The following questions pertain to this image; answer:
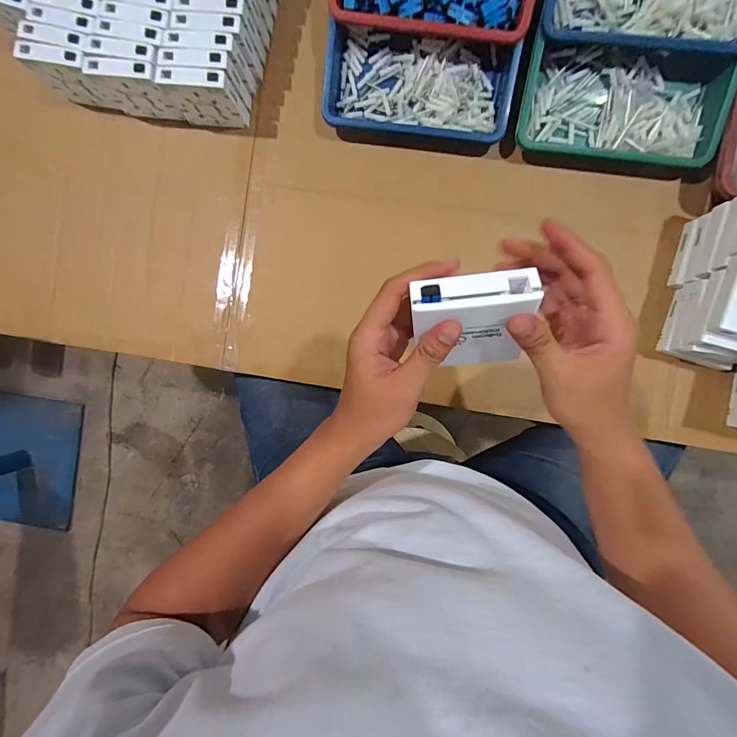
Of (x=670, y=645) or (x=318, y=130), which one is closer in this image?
(x=670, y=645)

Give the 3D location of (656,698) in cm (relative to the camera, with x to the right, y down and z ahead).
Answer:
(14.3, 16.4, 19.3)

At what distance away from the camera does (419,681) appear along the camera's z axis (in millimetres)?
176

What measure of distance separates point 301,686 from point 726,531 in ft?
5.389

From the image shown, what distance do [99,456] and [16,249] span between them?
3.250 feet

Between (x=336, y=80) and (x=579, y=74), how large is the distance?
0.308 m

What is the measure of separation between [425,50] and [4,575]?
77.82 inches

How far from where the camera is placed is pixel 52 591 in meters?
1.458

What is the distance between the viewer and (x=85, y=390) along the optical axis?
1.317m

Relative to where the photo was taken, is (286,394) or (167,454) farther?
(167,454)

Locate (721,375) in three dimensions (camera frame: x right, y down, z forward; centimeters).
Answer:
(46.0, 0.9, 50.7)

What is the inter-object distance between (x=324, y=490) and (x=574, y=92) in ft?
1.853

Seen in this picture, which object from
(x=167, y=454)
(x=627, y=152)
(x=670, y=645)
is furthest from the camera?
(x=167, y=454)

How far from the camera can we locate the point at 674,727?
182mm

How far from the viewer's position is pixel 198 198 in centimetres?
56.3

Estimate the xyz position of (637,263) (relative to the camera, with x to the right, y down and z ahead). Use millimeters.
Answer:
(357, -139, 516)

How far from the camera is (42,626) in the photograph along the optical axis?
143.6 cm

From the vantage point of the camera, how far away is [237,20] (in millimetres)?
463

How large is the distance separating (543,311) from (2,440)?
1.720 meters

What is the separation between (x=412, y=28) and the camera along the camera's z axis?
18.66 inches

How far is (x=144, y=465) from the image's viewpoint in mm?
1314

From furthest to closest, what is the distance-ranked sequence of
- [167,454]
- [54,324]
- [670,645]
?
[167,454] > [54,324] > [670,645]

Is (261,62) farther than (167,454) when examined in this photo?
No
